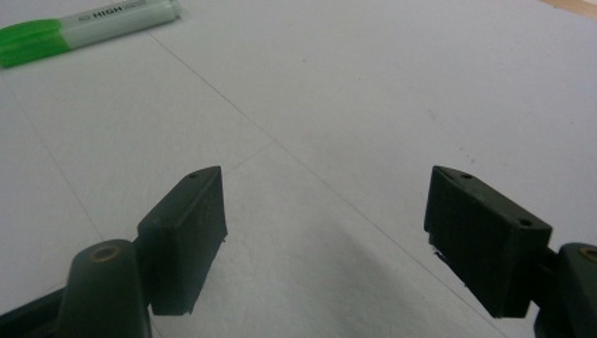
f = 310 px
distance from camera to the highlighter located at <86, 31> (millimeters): 204
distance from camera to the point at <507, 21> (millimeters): 260
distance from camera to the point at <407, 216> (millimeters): 144
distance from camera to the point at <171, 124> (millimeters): 170
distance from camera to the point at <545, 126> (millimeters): 187
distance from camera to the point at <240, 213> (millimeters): 141
